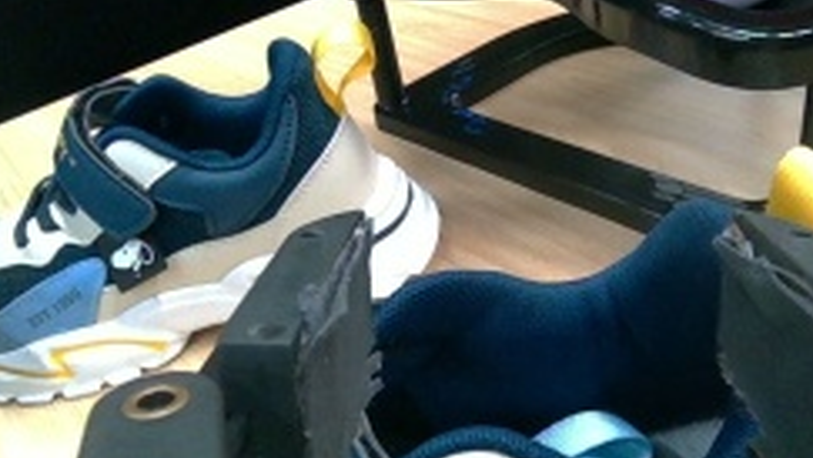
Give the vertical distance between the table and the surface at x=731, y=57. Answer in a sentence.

Measured up from the table, the surface at x=731, y=57 is at 3.7 in.

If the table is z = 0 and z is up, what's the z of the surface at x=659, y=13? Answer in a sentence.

Relative to the table, the height of the surface at x=659, y=13 is 4.1 in.

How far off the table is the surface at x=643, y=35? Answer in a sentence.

Measured up from the table, the surface at x=643, y=35 is at 3.8 in.

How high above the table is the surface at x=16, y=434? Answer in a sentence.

Relative to the table, the height of the surface at x=16, y=434 is 0.0 in.

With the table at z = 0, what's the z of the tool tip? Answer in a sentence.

To bring its tips level with the table, the hand must descend 4.9 in.

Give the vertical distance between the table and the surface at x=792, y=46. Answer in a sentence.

Relative to the table, the height of the surface at x=792, y=46 is 3.9 in.

